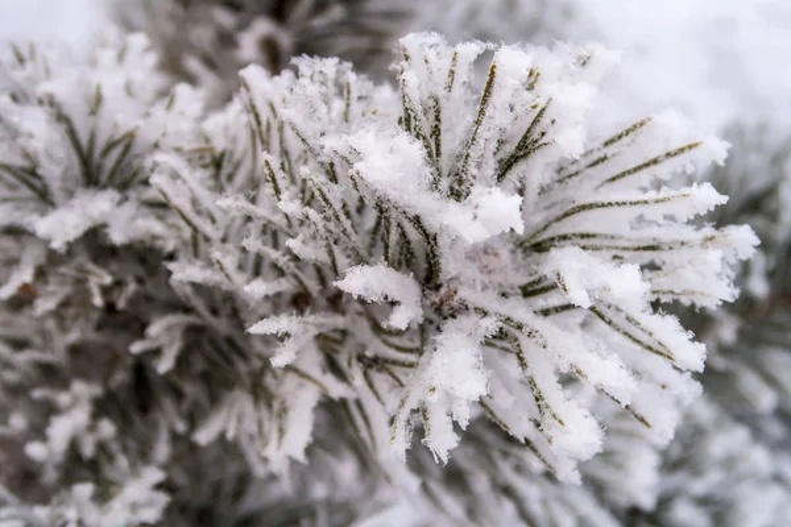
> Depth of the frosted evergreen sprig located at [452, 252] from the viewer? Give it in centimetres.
approximately 19.1 cm
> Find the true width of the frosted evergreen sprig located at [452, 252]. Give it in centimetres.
approximately 8.4 cm
